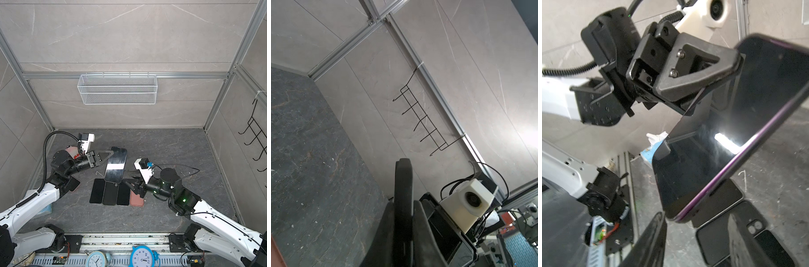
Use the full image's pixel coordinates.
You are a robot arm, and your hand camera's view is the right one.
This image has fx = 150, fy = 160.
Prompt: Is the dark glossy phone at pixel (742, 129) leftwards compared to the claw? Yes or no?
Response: No

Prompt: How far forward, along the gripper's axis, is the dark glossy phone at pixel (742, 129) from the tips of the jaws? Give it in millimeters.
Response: 26 millimeters

